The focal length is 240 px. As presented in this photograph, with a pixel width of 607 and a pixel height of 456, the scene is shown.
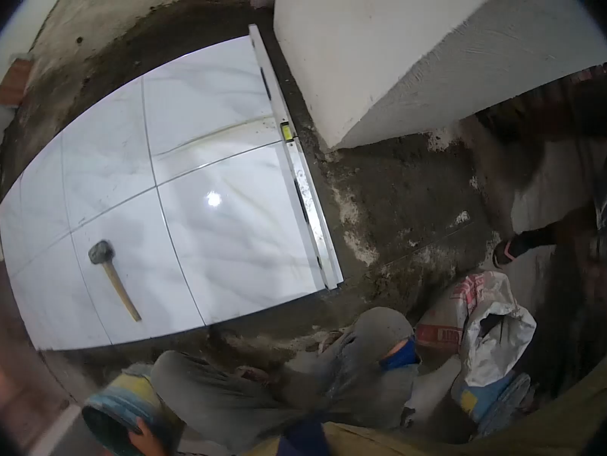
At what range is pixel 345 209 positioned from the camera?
624mm

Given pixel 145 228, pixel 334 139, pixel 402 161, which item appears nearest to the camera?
pixel 334 139

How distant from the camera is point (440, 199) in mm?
668

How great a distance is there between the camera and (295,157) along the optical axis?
53.4cm

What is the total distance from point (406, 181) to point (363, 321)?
44.0 cm

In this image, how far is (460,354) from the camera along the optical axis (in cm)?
47.4

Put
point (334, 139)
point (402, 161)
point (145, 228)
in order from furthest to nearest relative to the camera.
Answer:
1. point (402, 161)
2. point (145, 228)
3. point (334, 139)

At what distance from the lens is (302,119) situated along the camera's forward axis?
1.892 ft

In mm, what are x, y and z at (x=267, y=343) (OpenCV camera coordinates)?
(-105, 334, 617)

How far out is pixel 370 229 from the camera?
2.078ft

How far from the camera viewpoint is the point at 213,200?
562 mm

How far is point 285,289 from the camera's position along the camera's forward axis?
23.78 inches

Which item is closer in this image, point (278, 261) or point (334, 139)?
point (334, 139)

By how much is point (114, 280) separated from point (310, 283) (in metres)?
0.576

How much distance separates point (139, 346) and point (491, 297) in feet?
3.632

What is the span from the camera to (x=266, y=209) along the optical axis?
1.918 ft

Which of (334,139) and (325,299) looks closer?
(334,139)

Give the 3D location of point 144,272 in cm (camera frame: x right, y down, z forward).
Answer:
(-44.4, 12.5, 53.9)

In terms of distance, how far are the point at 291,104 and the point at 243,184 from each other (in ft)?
0.831

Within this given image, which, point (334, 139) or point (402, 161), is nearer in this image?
point (334, 139)

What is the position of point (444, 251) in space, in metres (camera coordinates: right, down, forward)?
(0.472, 0.079, 0.683)

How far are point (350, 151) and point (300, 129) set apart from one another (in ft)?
0.492

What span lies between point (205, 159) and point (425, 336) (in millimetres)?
830
